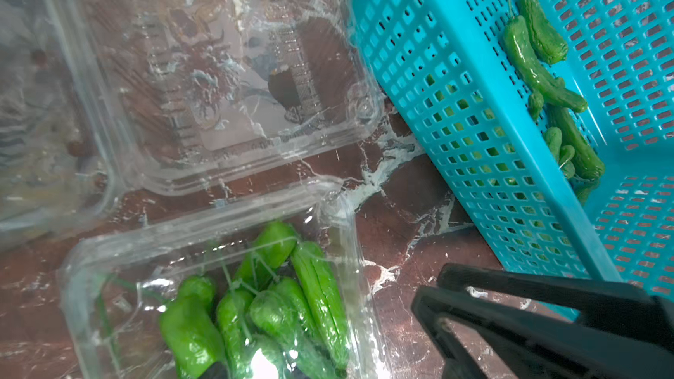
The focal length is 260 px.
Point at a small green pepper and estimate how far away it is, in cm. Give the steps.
Location: (273, 246)
Edge pixels: (252, 246), (280, 265)
Span in pixels = √((280 − 252)² + (265 − 246)²) = 34 px
True span ≈ 2.1 cm
Depth = focal length × true span / span in pixels = 260 × 2.1 / 34 = 16.1 cm
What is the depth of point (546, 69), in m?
0.247
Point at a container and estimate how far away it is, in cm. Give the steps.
Location: (223, 85)
Edge pixels: (77, 93), (379, 93)
Span in pixels = 379 − 77 = 302 px
True span ≈ 20.3 cm
Depth = focal length × true span / span in pixels = 260 × 20.3 / 302 = 17.5 cm
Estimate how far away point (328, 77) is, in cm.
20.3
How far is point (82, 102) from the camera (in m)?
0.157
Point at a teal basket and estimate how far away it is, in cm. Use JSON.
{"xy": [428, 39], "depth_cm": 13.8}
